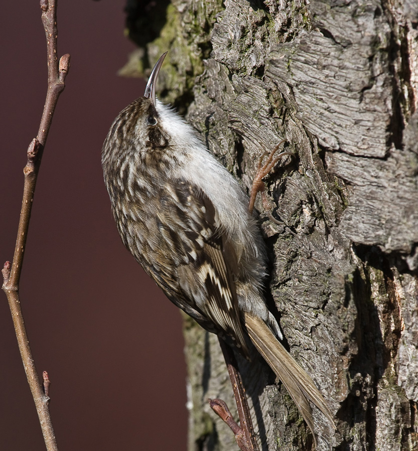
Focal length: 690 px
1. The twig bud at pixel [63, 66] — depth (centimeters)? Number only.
18.6
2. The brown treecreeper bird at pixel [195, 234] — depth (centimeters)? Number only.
23.3
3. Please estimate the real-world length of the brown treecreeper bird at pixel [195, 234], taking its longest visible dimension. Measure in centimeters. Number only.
12.6
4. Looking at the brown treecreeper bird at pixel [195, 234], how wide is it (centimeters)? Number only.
4.2
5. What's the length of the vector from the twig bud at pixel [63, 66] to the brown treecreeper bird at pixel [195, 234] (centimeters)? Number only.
7.4
